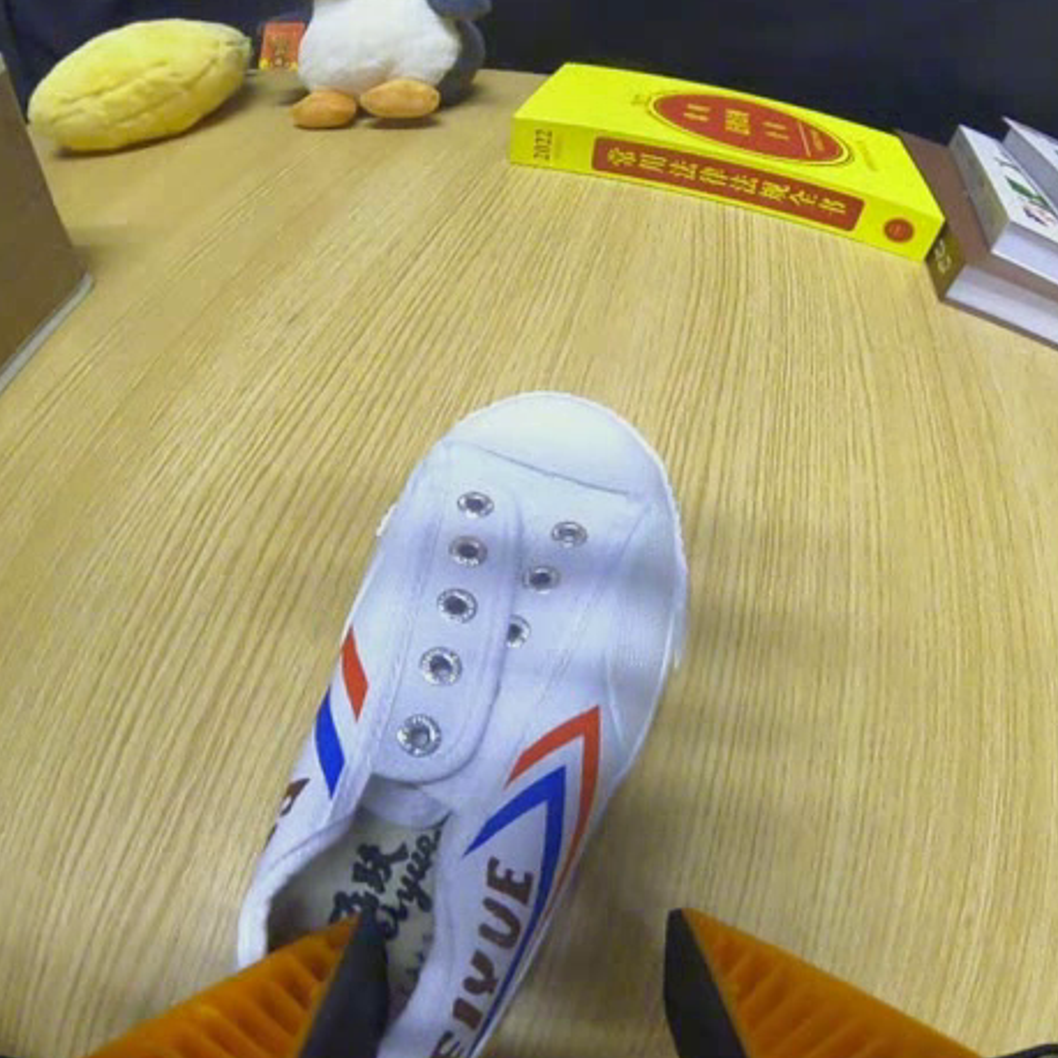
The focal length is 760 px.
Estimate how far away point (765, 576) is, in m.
0.247
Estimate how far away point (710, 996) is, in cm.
11.4
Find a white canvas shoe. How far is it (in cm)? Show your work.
Position in the image: (511, 636)
Endpoints: (321, 701), (599, 814)
Size in the image = √((599 - 321)² + (814 - 701)²) = 300 px
Real size ≈ 6.9 cm
Depth = focal length · real size / size in the image = 760 · 6.9 / 300 = 17.5 cm
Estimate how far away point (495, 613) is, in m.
0.180
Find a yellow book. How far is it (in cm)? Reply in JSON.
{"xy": [615, 123], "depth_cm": 34.1}
